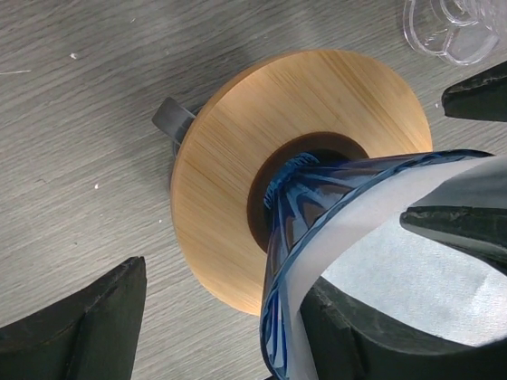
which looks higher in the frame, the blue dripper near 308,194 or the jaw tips the blue dripper near 308,194
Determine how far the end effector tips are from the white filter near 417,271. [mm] approximately 72 millimetres
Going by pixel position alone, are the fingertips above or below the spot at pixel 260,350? above
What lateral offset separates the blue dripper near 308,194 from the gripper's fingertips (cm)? right by 3.0 centimetres
